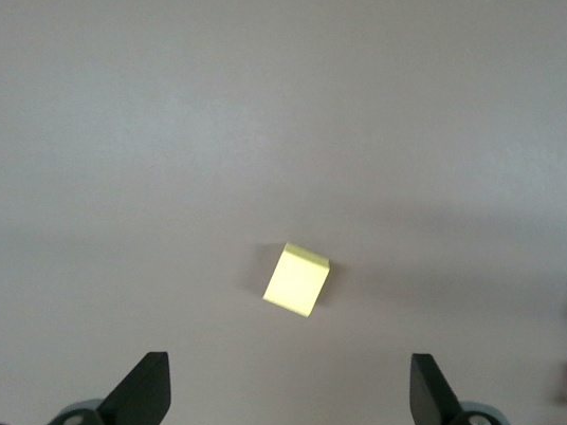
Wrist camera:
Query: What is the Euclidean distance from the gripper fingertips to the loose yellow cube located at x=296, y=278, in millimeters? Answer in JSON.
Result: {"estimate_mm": 329}
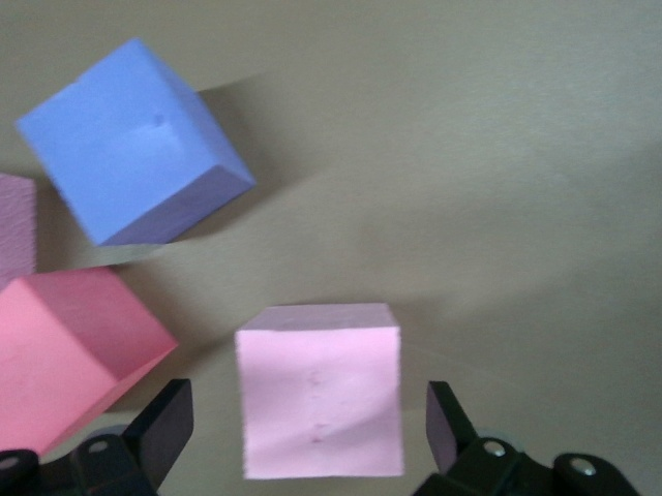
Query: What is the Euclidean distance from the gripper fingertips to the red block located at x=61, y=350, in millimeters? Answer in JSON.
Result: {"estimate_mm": 102}
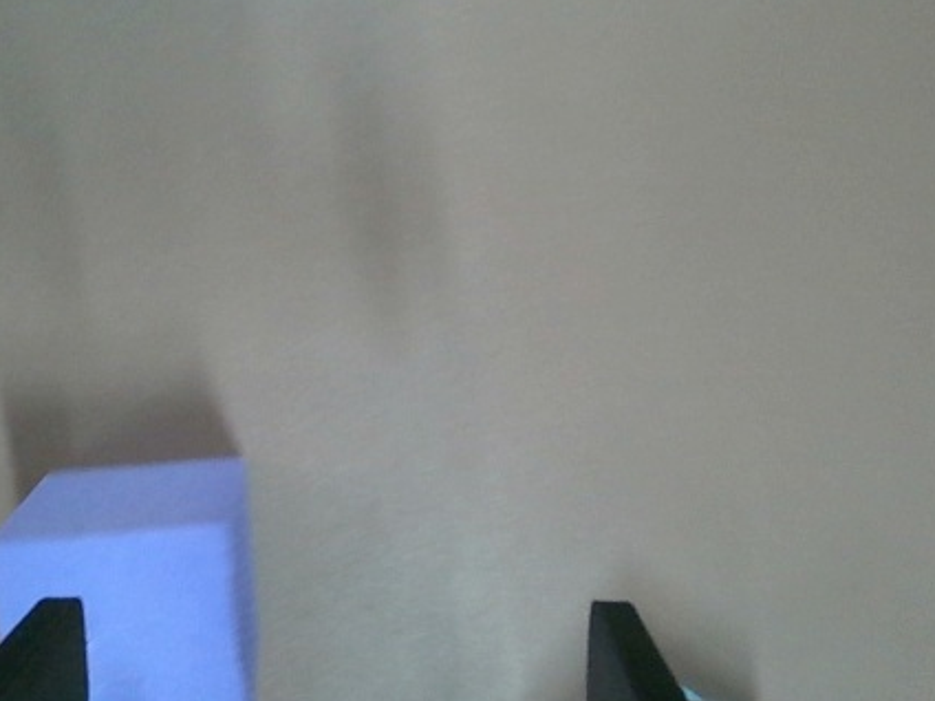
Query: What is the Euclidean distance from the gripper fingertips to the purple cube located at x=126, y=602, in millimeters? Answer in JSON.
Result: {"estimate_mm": 60}
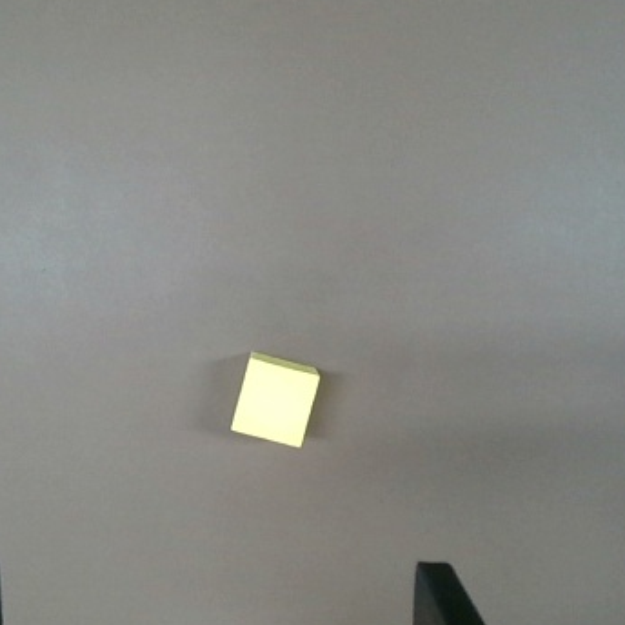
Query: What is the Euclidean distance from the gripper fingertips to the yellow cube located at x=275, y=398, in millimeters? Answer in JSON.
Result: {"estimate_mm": 420}
